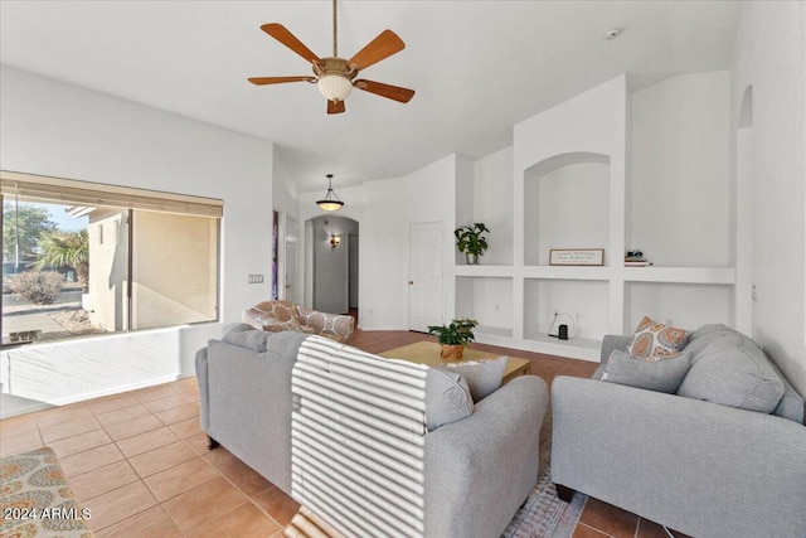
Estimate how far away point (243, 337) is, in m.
2.256
